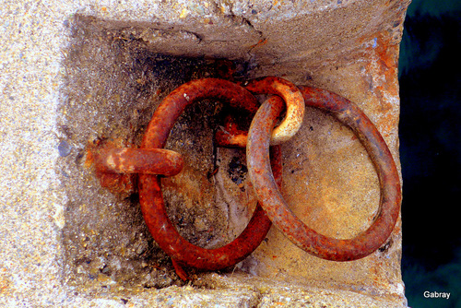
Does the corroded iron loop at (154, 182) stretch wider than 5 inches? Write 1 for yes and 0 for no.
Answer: 1
